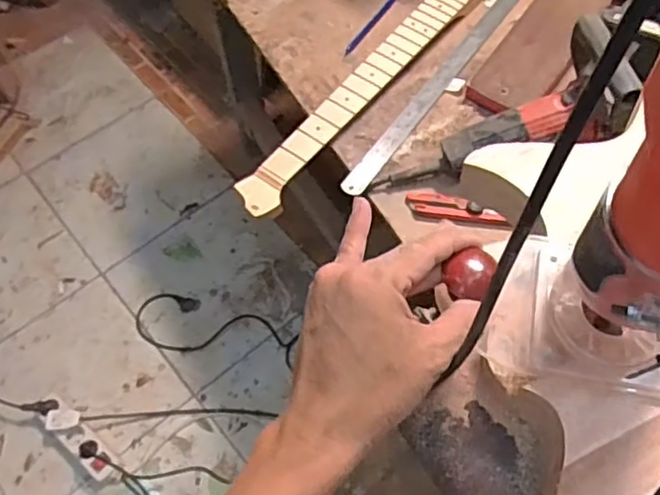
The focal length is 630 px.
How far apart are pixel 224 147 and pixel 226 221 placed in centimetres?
21.4

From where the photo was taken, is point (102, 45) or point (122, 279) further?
point (102, 45)

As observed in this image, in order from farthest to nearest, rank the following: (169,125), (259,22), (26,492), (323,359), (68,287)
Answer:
(169,125), (68,287), (26,492), (259,22), (323,359)

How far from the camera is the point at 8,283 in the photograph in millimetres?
1534

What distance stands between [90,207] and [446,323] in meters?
1.457

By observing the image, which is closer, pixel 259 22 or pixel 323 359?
pixel 323 359

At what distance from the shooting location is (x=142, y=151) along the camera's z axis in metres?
1.703

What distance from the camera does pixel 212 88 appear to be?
70.54 inches

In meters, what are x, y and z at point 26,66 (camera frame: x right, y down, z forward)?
(-0.817, -0.493, 1.804)

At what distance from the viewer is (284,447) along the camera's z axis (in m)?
0.320

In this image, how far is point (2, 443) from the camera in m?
1.369

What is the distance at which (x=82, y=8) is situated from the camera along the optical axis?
1918mm

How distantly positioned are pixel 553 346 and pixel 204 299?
1.193 meters

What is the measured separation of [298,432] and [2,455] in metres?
1.268

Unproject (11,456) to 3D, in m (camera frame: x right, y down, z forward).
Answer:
(-0.643, 0.427, 1.358)

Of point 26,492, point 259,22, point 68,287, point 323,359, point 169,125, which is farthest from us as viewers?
point 169,125

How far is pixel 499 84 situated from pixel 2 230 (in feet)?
4.248

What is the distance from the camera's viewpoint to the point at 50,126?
1752 mm

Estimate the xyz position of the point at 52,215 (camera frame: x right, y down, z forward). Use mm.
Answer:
(-678, -80, 1632)

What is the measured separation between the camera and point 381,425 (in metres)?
0.320

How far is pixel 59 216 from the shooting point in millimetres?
1625

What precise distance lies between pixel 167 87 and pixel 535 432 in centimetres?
165.8
